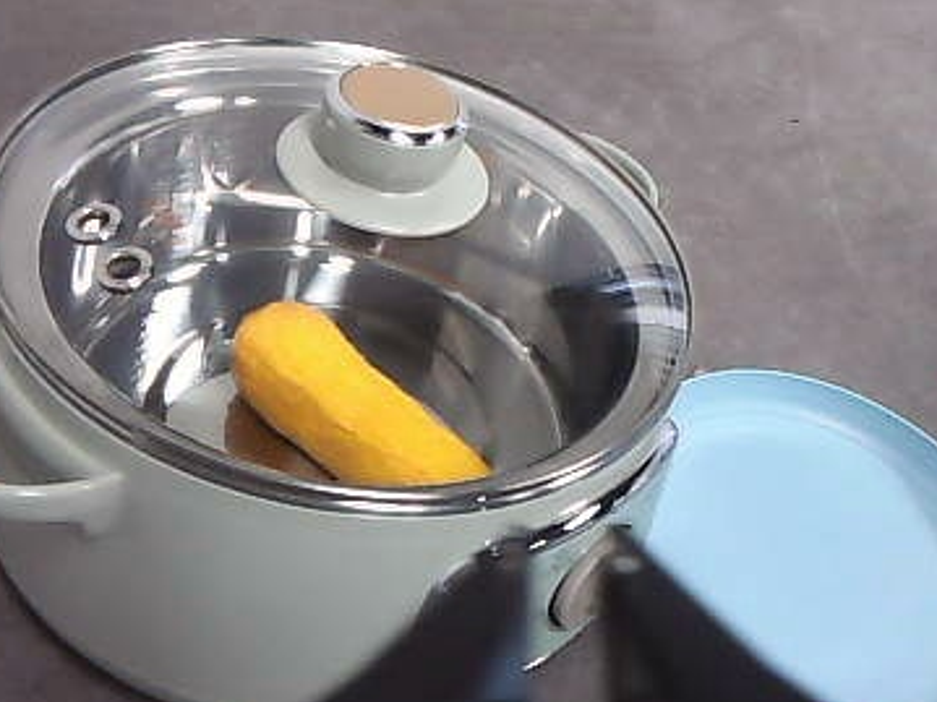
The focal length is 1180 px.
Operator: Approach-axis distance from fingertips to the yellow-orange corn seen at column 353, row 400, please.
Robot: Roughly 10.3 inches
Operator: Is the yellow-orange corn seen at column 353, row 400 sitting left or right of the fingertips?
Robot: Left
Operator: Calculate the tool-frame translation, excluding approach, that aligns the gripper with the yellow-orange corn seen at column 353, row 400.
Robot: 2.9 inches to the left, then 3.8 inches down
